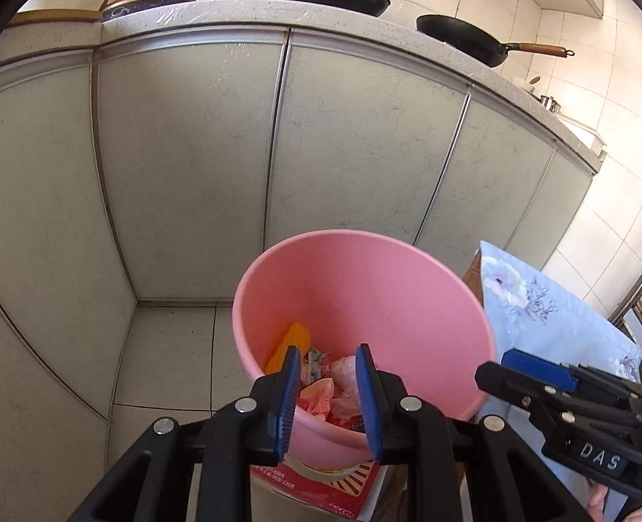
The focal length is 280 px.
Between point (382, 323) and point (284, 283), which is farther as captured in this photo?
point (382, 323)

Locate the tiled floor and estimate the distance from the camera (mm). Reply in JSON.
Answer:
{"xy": [171, 333], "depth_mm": 668}

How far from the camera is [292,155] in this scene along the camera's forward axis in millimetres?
518

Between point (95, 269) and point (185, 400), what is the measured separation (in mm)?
367

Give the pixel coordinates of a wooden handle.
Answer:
[541,49]

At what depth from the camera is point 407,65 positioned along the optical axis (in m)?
0.421

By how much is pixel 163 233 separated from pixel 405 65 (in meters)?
0.627

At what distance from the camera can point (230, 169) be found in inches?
20.09

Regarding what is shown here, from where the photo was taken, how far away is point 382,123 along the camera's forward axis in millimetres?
500

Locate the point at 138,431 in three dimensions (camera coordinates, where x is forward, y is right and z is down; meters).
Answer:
(0.441, -0.433, 0.382)

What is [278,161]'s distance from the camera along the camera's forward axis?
1.711 feet

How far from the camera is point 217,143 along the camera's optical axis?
470mm

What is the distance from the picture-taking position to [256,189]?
0.550m

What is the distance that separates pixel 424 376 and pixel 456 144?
20.62 inches

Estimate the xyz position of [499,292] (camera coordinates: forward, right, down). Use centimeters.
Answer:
(27.2, 20.8, 3.3)

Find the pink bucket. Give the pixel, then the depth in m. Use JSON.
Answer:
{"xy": [421, 289], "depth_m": 0.290}

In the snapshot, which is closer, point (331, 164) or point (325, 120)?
point (325, 120)

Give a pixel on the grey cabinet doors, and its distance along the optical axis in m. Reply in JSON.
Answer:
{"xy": [189, 169], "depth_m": 0.489}

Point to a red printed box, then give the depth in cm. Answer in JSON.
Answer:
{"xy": [327, 485], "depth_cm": 27.0}

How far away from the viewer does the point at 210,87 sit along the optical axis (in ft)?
1.300

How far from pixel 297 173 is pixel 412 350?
405 mm

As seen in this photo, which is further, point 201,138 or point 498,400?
point 201,138

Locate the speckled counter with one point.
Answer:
[252,14]
